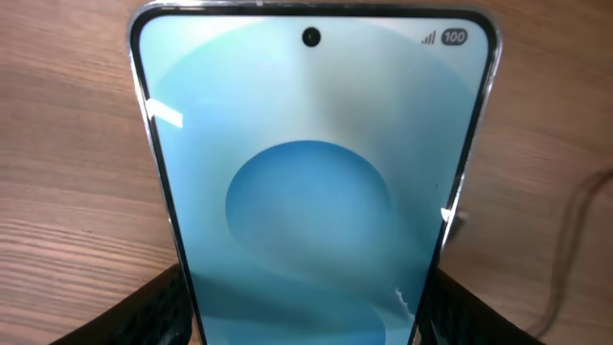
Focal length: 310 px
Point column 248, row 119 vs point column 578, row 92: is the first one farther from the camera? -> No
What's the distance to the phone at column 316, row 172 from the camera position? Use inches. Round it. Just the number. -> 3
